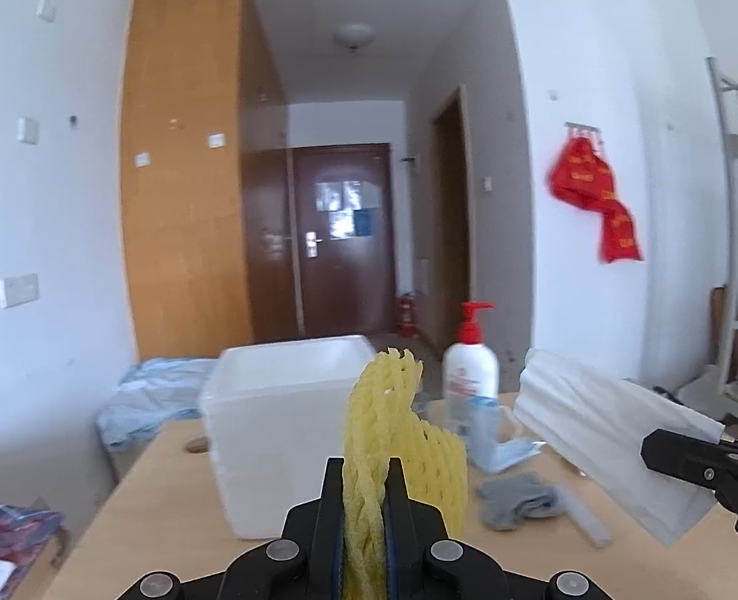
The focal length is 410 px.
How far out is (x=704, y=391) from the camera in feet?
5.527

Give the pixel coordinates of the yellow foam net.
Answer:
(392, 434)

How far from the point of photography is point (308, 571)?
68 mm

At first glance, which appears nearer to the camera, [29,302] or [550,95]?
[29,302]

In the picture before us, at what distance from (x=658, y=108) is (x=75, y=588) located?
2.758 meters

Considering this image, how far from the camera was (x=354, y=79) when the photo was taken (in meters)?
3.444

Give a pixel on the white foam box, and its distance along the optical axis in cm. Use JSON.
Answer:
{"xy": [286, 414], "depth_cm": 33.7}

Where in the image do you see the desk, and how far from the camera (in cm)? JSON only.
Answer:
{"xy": [146, 501], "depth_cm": 41.0}

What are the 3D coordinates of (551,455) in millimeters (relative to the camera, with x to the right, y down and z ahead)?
(248, 200, 483)

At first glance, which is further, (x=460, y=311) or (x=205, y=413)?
(x=460, y=311)

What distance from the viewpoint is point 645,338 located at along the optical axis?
6.097 ft

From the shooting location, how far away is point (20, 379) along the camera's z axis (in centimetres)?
86.7

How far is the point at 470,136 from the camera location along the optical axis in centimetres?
235.7

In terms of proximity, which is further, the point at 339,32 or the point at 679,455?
the point at 339,32

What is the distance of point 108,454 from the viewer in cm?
130.3

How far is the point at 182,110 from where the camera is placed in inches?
62.22

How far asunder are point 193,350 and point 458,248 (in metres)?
2.154

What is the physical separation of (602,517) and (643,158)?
6.812 feet

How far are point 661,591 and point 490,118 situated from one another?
224.3 cm

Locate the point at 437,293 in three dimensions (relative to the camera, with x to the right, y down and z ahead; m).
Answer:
(0.568, -0.061, 3.386)
